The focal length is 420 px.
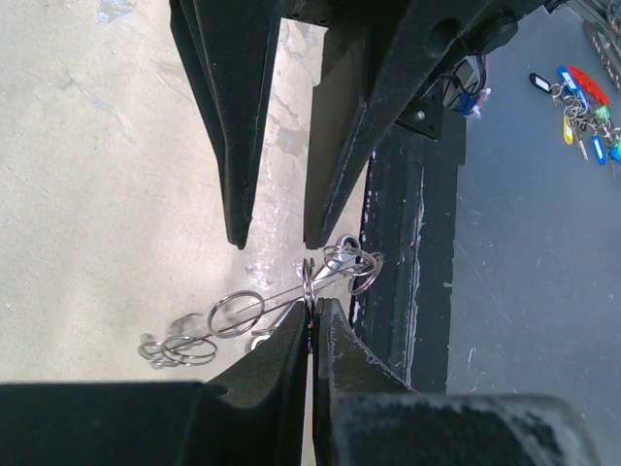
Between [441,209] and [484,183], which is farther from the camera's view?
[484,183]

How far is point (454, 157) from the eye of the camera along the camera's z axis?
18.44 inches

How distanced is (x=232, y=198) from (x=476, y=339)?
1.238ft

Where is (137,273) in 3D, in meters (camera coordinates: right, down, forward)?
(-0.120, 0.028, 0.298)

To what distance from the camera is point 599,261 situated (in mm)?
561

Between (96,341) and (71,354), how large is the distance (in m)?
0.015

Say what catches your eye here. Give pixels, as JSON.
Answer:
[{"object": "keyring", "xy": [237, 313]}]

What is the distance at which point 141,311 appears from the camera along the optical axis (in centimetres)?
29.4

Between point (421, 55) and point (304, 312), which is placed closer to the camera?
point (421, 55)

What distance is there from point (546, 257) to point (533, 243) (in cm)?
2.9

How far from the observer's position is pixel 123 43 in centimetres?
33.1

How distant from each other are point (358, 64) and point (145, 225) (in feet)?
0.800

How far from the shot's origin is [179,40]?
5.37 inches

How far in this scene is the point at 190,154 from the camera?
335mm

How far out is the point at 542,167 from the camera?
1.791 ft

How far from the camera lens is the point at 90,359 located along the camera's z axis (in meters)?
0.275

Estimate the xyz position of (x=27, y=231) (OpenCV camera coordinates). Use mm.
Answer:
(-179, -1, 275)

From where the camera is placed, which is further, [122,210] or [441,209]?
[441,209]
